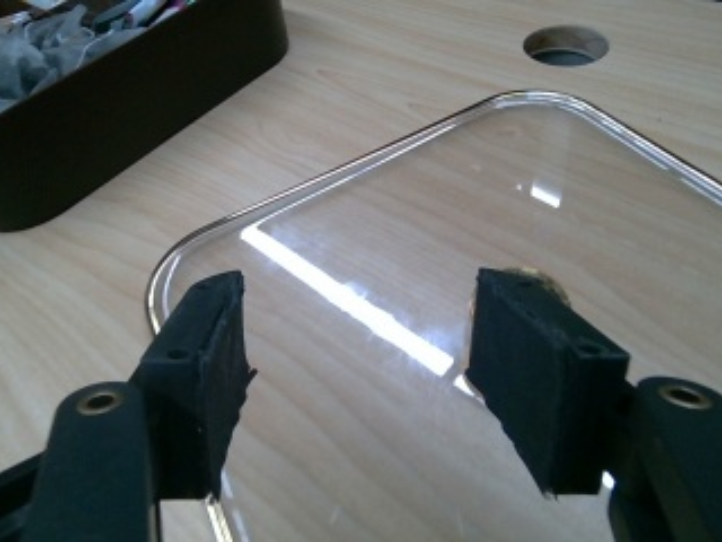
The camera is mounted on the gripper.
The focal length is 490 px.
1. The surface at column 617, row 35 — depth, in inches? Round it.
About 13 inches.
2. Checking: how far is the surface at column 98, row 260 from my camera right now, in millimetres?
About 242 millimetres.
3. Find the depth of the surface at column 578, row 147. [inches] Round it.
About 10 inches.
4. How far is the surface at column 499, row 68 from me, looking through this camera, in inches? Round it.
About 12 inches.
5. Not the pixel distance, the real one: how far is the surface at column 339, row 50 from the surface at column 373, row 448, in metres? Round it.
About 0.28 metres.
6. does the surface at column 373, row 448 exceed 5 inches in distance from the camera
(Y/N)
Y.
